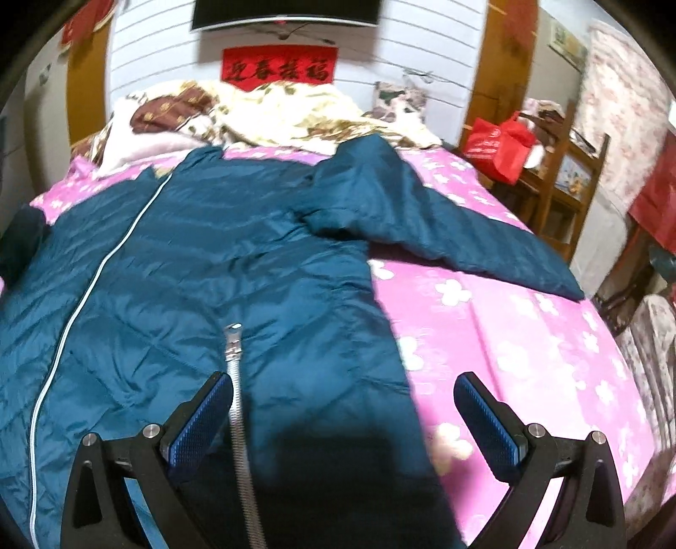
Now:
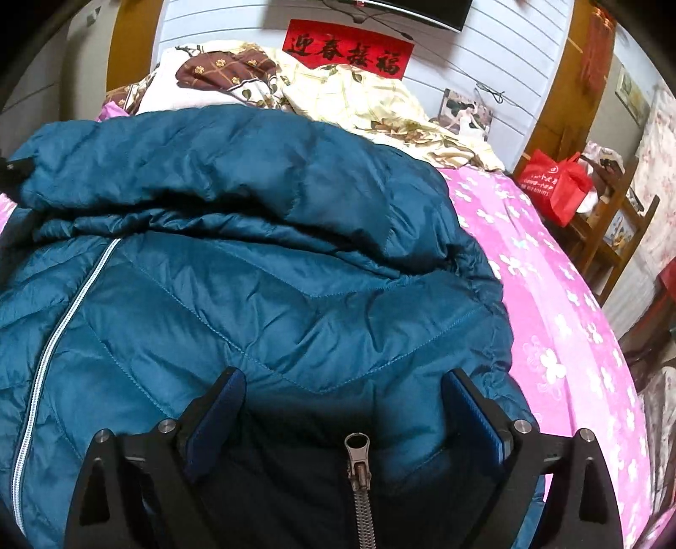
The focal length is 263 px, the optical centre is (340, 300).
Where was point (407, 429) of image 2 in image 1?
[267, 324]
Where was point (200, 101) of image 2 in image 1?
[153, 144]
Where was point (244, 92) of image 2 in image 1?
[190, 128]
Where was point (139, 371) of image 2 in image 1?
[124, 317]
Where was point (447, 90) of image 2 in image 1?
[377, 82]
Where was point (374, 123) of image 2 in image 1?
[310, 129]
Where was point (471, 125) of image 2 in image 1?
[406, 110]
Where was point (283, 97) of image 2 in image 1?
[223, 126]
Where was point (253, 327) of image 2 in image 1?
[184, 284]
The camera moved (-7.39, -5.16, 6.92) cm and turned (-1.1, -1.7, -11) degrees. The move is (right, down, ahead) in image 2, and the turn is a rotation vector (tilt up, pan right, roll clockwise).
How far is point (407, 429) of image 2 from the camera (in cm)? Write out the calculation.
Match in image 1: (267, 324)
Lens distortion: too large to triangulate
Depth by eye ≈ 10.0 cm
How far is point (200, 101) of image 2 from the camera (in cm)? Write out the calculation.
Match in image 1: (153, 144)
Lens distortion: too large to triangulate
Depth by eye ≈ 45.1 cm
